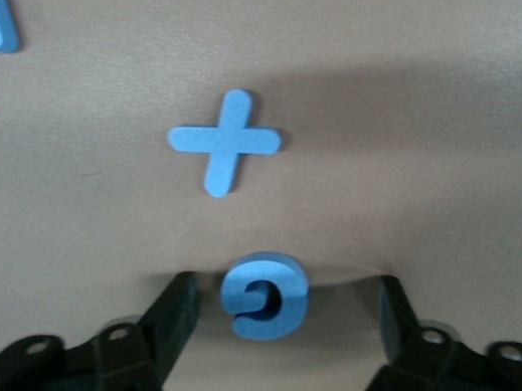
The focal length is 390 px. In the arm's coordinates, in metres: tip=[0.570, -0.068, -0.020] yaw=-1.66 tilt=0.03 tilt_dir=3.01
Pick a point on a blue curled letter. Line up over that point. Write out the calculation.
Blue curled letter: pixel (266, 295)
Spot straight below the gripper: (287, 301)
Error right in the image ~ -0.006 m
Error up in the image ~ 0.013 m
Image right, in the arm's axes = (cos(yaw), sin(yaw)) = (cos(-1.66), sin(-1.66)) = (-0.089, -0.996)
Image up, in the arm's axes = (-sin(yaw), cos(yaw)) = (0.996, -0.089)
Move = error right * image right + error up * image up = -0.006 * (-0.089, -0.996) + 0.013 * (0.996, -0.089) = (0.013, 0.005) m
Target = tip + move = (0.570, -0.068) + (0.013, 0.005) = (0.583, -0.063) m
Distance to move = sqrt(0.013**2 + 0.005**2) = 0.014 m
Lined up before the move (within 0.02 m)? 0.014 < 0.02, so yes
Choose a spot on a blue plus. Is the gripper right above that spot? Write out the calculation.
Blue plus: pixel (225, 140)
Spot straight below the gripper: (287, 301)
Error right in the image ~ -0.017 m
Error up in the image ~ 0.071 m
Image right, in the arm's axes = (cos(yaw), sin(yaw)) = (cos(-1.66), sin(-1.66)) = (-0.089, -0.996)
Image up, in the arm's axes = (-sin(yaw), cos(yaw)) = (0.996, -0.089)
Move = error right * image right + error up * image up = -0.017 * (-0.089, -0.996) + 0.071 * (0.996, -0.089) = (0.072, 0.011) m
Target = tip + move = (0.570, -0.068) + (0.072, 0.011) = (0.642, -0.057) m
Distance to move = sqrt(0.072**2 + 0.011**2) = 0.073 m
Lined up (within 0.02 m)? 0.073 >= 0.02, so no
